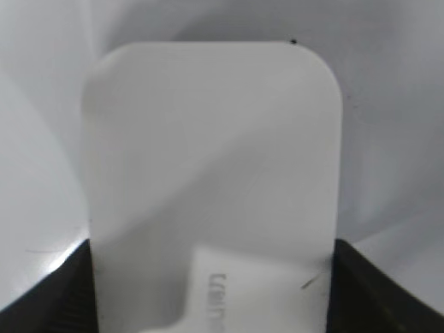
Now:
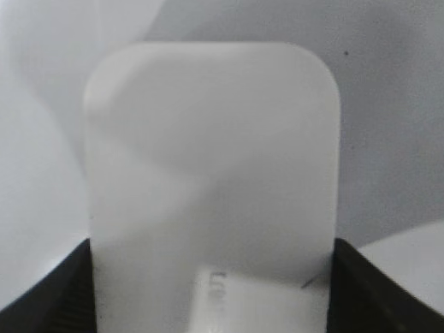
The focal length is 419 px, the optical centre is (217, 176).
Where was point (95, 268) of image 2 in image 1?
on the gripper
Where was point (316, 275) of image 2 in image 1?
moved
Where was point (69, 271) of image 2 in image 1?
on the gripper
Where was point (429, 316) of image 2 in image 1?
on the gripper
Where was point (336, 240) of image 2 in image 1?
on the gripper
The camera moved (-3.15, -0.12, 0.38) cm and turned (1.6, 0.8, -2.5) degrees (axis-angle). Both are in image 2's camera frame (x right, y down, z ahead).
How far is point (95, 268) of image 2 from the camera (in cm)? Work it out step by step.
In image 1: it moves with the camera, so can't triangulate
Depth by eye ≈ 10.2 cm
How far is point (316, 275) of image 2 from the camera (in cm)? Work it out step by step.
In image 1: it moved, so can't triangulate
Depth by eye ≈ 10.6 cm
